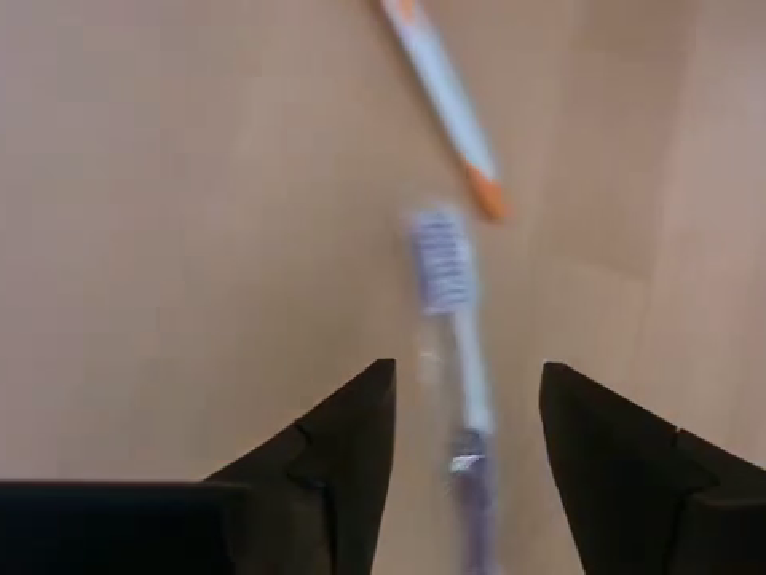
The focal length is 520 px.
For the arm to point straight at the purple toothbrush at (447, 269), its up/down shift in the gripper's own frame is 8 mm up.
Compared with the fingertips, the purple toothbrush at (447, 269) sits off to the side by 2 mm to the left.
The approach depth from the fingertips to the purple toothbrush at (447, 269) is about 53 mm.
